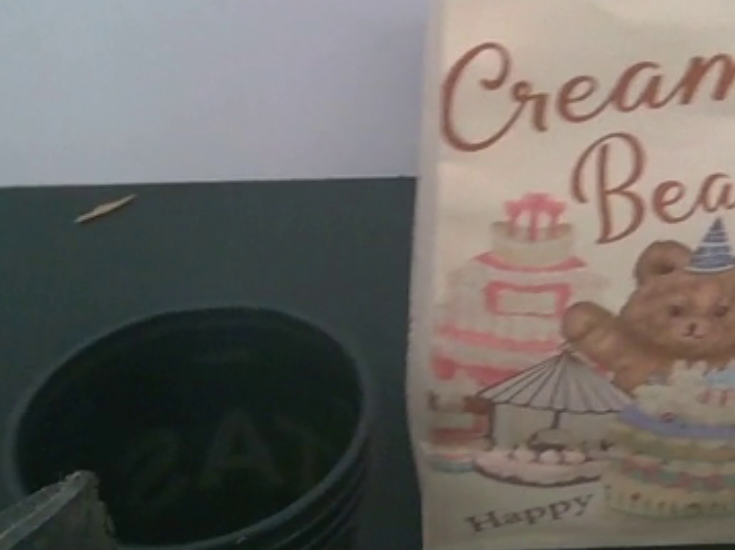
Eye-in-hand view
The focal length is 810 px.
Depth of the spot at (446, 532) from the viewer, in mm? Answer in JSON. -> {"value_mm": 288}
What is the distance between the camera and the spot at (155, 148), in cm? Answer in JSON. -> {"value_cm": 55.5}
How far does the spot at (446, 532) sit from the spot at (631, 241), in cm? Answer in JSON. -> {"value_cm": 13.4}
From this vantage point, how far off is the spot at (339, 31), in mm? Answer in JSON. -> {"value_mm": 512}
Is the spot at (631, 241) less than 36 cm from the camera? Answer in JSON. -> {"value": true}
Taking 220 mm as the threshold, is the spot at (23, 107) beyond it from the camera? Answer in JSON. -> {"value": true}
